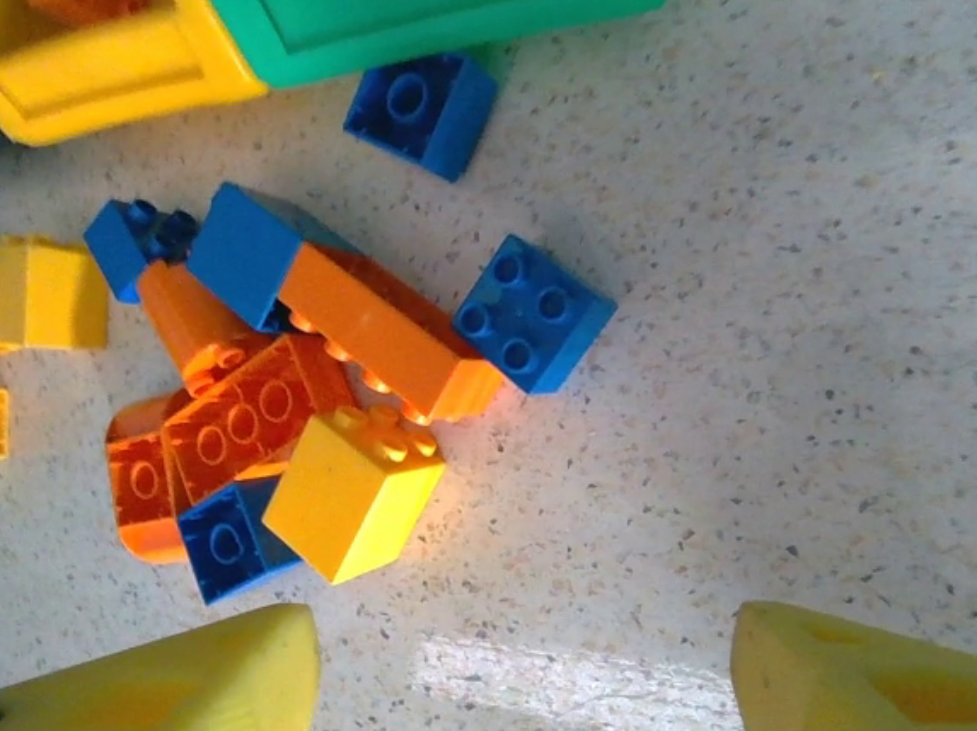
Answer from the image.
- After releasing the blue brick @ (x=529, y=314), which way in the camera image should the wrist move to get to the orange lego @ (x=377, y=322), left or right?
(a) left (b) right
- (a) left
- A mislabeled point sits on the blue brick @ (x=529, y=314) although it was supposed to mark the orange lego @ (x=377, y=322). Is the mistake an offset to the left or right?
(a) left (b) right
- (b) right
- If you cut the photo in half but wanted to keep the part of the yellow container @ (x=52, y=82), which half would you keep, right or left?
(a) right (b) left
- (b) left
